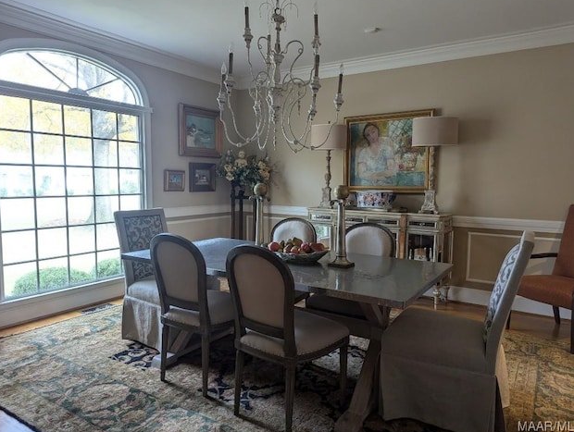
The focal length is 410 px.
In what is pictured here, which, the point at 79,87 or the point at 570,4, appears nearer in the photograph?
the point at 570,4

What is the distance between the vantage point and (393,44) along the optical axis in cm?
419

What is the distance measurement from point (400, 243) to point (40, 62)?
12.6 feet

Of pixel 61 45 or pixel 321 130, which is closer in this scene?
pixel 61 45

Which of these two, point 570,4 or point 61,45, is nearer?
point 570,4

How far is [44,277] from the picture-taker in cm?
383

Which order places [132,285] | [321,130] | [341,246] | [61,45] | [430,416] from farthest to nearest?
[321,130] > [61,45] > [132,285] > [341,246] > [430,416]

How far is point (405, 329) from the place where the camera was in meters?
2.21

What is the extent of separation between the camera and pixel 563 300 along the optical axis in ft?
10.2

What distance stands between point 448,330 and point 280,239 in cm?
163

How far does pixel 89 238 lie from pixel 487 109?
4270mm

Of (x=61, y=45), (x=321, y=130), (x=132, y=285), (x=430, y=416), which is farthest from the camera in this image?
(x=321, y=130)

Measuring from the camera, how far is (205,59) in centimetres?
479

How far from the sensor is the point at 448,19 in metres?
3.51

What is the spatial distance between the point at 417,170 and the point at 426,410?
289 cm

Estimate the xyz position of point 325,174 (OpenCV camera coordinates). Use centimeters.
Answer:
(48, -52, 507)

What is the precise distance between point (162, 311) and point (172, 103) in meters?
3.04

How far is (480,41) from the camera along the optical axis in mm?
4001

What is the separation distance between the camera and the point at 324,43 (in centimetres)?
414

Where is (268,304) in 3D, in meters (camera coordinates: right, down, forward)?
(-0.09, 0.44, 2.01)

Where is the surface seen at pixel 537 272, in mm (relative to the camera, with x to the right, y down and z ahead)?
(2447, 552, 3945)

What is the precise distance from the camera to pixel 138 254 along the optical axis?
2.89m

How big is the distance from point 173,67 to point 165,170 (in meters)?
1.22
